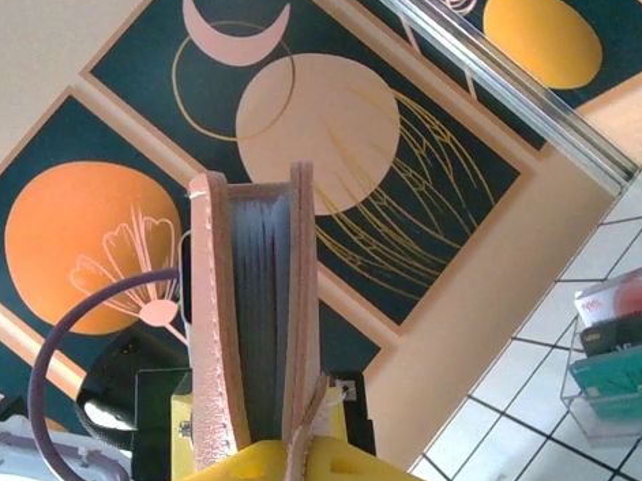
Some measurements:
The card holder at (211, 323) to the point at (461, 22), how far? 33.8 inches
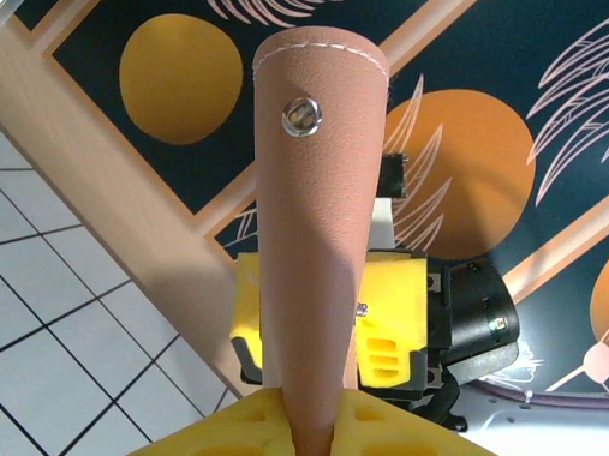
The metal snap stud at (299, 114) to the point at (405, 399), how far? 6.5 inches
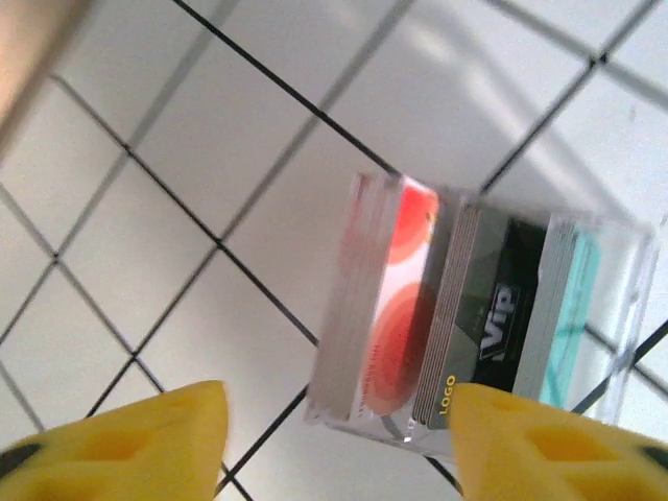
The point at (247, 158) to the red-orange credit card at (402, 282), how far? 5.8 inches
